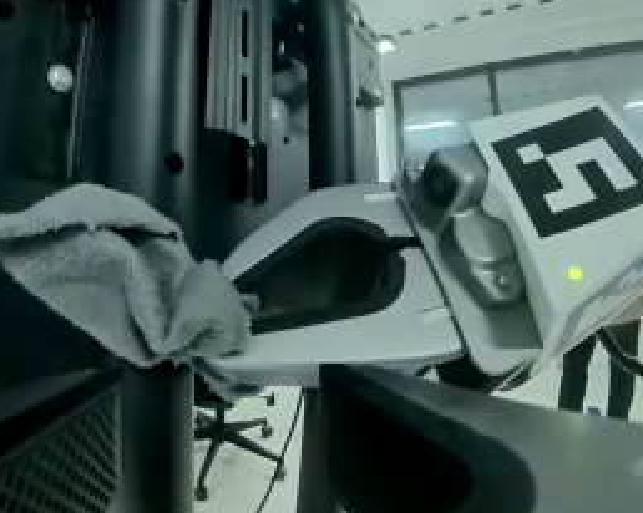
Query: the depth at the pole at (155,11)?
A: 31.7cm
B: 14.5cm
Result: B: 14.5cm
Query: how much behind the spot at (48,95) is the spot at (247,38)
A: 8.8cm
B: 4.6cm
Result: A: 8.8cm
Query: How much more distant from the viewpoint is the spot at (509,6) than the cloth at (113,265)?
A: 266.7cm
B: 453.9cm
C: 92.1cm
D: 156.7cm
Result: A: 266.7cm
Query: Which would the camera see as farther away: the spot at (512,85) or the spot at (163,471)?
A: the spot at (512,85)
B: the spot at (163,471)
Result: A: the spot at (512,85)
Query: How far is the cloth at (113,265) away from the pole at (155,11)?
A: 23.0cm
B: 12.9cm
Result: B: 12.9cm
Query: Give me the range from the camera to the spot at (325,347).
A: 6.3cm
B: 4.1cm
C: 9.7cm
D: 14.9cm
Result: D: 14.9cm
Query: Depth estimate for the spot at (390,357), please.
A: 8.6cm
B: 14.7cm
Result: B: 14.7cm
